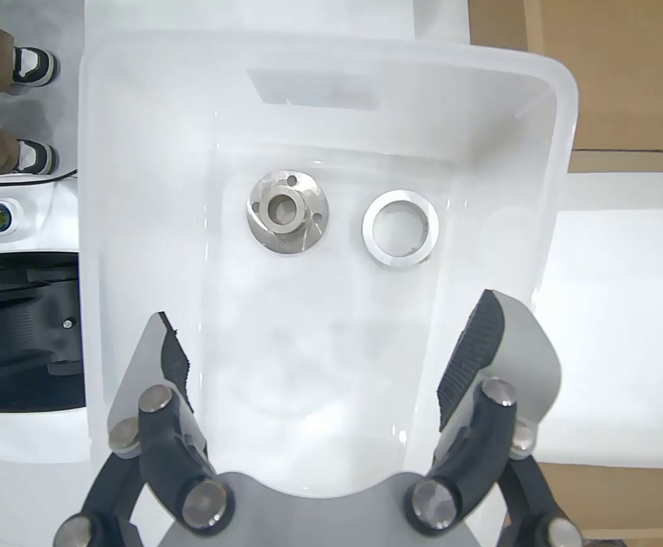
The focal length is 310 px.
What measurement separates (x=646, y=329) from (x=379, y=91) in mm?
258

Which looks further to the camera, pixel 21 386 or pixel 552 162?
pixel 21 386

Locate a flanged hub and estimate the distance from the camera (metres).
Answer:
[286, 211], 0.212 metres

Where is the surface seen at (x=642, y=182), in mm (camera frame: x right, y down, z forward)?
(221, -65, 200)

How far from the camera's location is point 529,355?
0.08 meters

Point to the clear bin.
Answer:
[564, 129]

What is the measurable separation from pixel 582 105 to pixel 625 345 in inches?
7.00

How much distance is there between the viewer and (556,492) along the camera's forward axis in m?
0.20

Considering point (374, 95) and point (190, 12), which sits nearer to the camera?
point (374, 95)

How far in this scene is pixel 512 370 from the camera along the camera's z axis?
7.6cm

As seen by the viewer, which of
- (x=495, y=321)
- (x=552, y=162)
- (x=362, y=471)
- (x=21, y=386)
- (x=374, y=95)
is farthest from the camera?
(x=21, y=386)

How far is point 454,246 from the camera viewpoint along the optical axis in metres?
0.21

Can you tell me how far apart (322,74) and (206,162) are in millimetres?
125

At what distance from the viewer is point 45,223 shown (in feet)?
1.66

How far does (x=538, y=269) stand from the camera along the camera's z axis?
12.2 cm

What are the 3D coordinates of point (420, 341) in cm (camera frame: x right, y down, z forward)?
(6.5, 5.4, 22.4)

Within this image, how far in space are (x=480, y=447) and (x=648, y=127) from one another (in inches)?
10.67

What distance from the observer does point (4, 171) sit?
0.76 metres

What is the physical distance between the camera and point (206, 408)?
243 mm

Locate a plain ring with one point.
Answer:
(400, 230)
